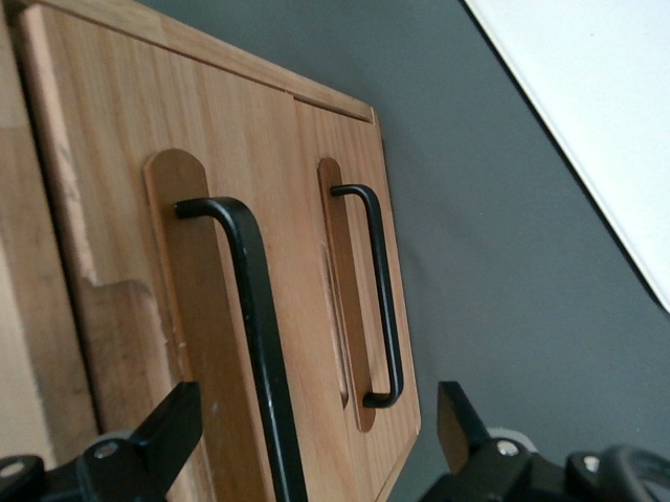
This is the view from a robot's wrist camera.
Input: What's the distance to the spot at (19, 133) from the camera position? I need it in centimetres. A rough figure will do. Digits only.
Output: 12
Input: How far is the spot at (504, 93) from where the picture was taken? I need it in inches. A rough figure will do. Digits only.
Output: 14
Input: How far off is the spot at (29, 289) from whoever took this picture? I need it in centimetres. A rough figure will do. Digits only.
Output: 12
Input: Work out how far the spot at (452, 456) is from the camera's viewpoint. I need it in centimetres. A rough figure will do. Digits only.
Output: 11
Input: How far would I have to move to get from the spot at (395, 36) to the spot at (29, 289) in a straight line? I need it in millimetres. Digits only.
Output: 371
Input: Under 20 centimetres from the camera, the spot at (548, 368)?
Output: no
